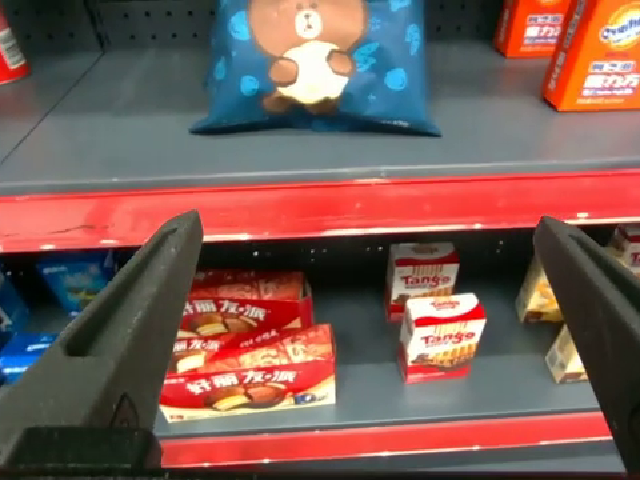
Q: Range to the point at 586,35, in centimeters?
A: 33.9cm.
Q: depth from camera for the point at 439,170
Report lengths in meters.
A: 0.319m.
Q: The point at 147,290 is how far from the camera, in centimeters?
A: 9.3cm.
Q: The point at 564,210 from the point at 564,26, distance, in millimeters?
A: 171mm.
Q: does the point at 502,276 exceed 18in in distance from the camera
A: Yes.
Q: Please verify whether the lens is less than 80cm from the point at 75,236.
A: Yes.
